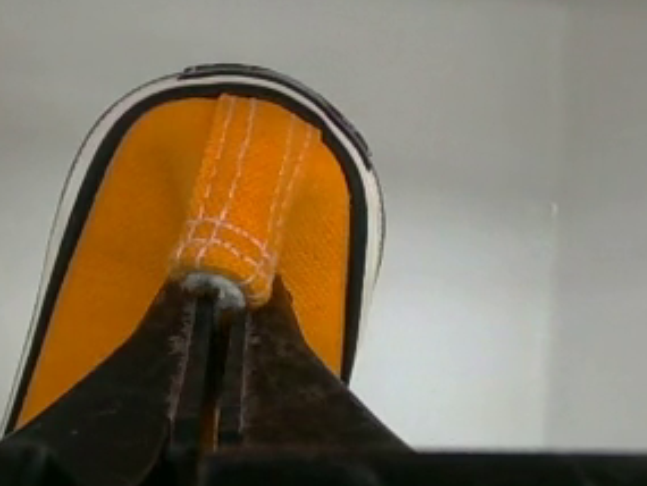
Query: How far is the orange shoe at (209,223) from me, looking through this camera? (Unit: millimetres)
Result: 126 mm
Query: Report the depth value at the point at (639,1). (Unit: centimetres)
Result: 36 cm
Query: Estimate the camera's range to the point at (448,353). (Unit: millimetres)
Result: 378 mm
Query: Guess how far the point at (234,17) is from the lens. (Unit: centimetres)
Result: 34 cm
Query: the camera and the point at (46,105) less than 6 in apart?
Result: no
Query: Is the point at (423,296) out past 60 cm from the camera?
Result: no
